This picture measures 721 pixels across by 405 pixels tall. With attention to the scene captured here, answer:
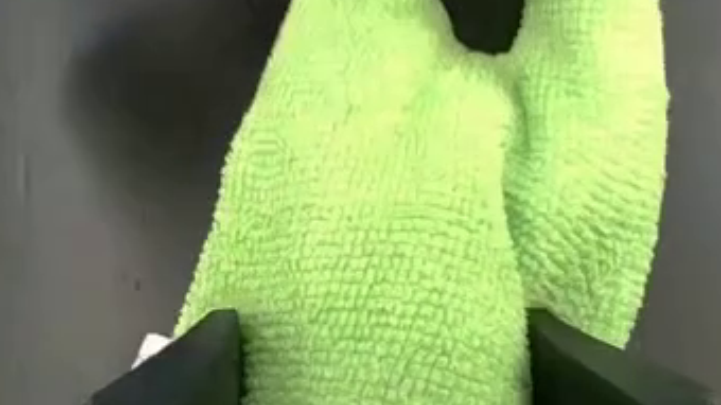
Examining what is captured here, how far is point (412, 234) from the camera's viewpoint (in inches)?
3.89

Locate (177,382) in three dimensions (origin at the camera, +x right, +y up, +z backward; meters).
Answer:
(-0.022, -0.021, -0.078)

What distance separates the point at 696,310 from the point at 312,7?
0.296 feet

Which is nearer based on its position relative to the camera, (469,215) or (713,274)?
(469,215)

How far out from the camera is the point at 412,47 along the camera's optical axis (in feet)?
0.390

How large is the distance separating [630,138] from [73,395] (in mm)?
99

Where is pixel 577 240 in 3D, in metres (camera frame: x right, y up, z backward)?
(0.033, -0.006, -0.106)

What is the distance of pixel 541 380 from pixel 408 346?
0.063 ft

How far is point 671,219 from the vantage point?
137mm

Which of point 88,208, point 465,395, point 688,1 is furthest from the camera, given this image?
point 688,1

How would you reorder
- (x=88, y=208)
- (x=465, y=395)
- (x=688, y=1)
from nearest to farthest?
(x=465, y=395) < (x=88, y=208) < (x=688, y=1)

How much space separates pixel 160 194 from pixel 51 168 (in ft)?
0.064

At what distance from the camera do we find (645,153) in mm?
114

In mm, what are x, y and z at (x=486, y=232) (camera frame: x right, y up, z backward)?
(18, -4, -100)

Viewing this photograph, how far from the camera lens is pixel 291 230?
4.05 inches

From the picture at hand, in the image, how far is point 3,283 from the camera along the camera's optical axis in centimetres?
11.0

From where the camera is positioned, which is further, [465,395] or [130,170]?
[130,170]

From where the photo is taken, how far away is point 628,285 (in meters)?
0.110

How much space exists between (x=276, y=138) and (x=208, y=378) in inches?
1.65

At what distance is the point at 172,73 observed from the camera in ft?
0.426

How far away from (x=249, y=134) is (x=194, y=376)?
46 mm

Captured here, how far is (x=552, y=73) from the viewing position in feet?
0.373
